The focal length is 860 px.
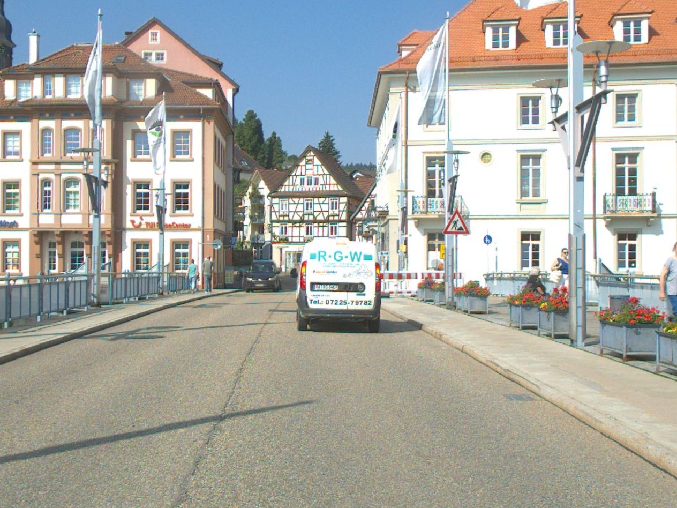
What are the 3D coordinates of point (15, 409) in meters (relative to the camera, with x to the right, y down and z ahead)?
(-3.23, 1.49, 8.55)

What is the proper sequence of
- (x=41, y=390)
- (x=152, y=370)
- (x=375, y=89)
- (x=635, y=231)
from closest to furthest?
(x=41, y=390), (x=152, y=370), (x=635, y=231), (x=375, y=89)

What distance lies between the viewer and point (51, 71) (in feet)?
170

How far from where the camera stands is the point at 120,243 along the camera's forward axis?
52538mm

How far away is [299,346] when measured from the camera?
15.0 meters

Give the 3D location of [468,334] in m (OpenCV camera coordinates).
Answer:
(2.48, 1.47, 16.64)

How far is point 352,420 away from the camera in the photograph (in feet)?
26.8

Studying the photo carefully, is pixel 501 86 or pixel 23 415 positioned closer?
pixel 23 415

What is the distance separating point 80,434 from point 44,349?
23.8 feet

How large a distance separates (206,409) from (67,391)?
2133 millimetres

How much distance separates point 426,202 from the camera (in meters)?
43.1

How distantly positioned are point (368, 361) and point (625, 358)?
3.64m

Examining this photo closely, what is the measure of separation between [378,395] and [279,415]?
1.62 meters

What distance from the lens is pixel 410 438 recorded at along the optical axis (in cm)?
744

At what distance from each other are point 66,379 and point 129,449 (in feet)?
14.0

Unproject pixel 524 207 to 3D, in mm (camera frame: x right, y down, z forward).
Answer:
(9035, -2142, 42456)

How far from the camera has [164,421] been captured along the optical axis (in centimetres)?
806

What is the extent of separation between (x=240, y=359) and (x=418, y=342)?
439cm

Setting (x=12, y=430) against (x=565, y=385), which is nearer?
(x=12, y=430)

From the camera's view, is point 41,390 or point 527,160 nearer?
point 41,390

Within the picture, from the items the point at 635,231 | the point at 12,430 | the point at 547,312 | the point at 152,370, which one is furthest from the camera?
the point at 635,231

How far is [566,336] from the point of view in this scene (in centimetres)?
1606

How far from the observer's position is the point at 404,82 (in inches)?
1707
